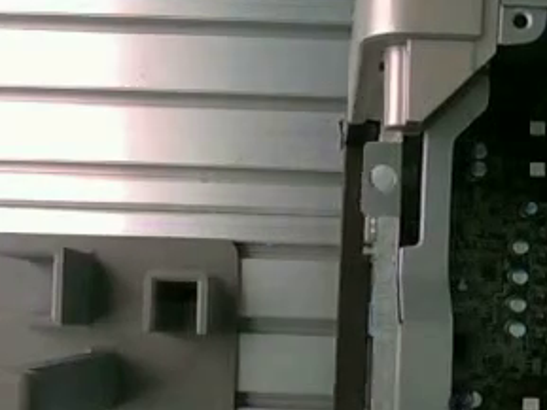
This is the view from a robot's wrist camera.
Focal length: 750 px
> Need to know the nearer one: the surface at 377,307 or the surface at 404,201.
The surface at 404,201
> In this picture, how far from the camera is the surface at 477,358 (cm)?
Approximately 36.7 cm
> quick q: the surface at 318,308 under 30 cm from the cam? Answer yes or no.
No
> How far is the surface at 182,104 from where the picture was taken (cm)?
Approximately 41.7 cm
